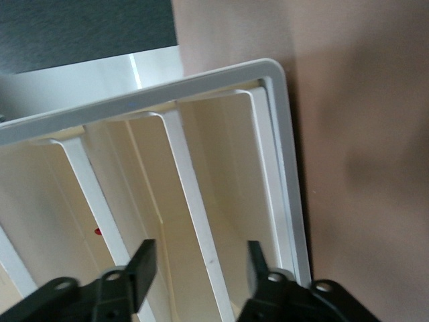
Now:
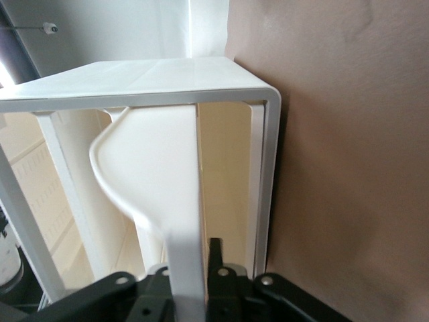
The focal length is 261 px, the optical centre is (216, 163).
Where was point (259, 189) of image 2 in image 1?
[283, 200]
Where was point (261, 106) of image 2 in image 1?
[261, 89]
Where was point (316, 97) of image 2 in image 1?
[346, 33]
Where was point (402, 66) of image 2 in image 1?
out of view
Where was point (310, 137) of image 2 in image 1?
[350, 93]
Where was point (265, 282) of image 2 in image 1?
on the gripper
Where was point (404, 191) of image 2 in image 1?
out of view
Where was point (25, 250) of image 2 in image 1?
out of view
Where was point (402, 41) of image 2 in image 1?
out of view
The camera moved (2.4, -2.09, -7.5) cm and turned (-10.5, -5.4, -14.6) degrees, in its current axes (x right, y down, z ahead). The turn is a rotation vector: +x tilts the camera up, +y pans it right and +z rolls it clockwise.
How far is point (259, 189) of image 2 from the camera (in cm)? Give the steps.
Match in image 1: (283, 200)
Lens distortion: small
With the camera's turn undone = (283, 200) rotated by (10.5, 5.4, 14.6) degrees = (303, 172)
Parallax in x = 303 − 259 = 44 px
Pixels from centre = 303 − 216 = 87 px
Depth = (focal length × move right − pixels from centre × move ahead) ÷ parallax = (261 × 2.4 − 87 × (-7.5)) ÷ 44 = (626.4 − (-652.5)) ÷ 44 = 1278.9 ÷ 44 = 29.1 cm
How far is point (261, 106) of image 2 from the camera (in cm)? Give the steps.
Match in image 1: (261, 89)
Lens distortion: small
With the camera's turn undone = (261, 89) rotated by (10.5, 5.4, 14.6) degrees = (316, 51)
Parallax in x = 316 − 261 = 55 px
Pixels from centre = 316 − 216 = 100 px
Depth = (focal length × move right − pixels from centre × move ahead) ÷ parallax = (261 × 2.4 − 100 × (-7.5)) ÷ 55 = (626.4 − (-750)) ÷ 55 = 1376.4 ÷ 55 = 25.0 cm
